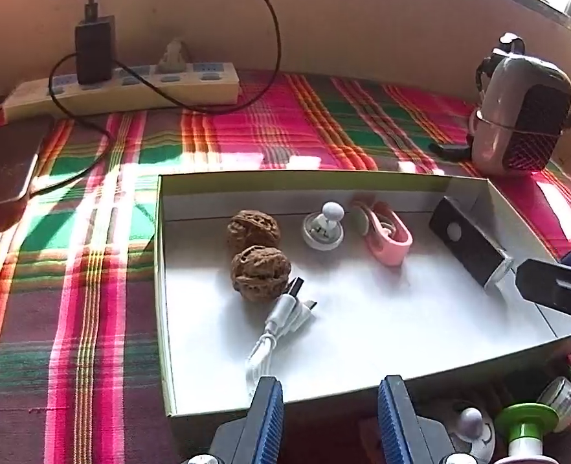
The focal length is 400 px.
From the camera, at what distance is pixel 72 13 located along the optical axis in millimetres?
388

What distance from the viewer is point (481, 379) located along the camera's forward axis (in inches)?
6.63

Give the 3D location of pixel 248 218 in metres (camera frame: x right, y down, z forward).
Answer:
(-0.020, -0.008, 0.220)

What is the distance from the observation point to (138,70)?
396 millimetres

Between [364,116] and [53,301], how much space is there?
36.3cm

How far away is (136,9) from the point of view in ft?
1.35

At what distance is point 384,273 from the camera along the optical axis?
0.778ft

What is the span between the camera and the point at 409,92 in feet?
1.76

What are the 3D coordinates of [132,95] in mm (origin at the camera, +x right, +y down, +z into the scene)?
(-155, -139, 365)

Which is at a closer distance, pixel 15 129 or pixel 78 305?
pixel 78 305

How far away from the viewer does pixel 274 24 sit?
0.46m

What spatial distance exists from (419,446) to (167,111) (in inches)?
14.75

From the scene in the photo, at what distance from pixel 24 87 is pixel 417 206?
1.404 ft

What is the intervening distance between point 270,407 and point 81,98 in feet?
1.21

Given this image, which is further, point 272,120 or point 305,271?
point 272,120

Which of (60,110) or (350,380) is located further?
(60,110)

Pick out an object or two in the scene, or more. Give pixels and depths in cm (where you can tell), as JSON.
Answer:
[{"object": "white USB cable", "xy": [278, 329]}, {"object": "white knob toy", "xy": [472, 426], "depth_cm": 13.8}, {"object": "pink ear hook", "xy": [388, 235], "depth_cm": 24.1}]

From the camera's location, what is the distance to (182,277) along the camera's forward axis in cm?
21.2
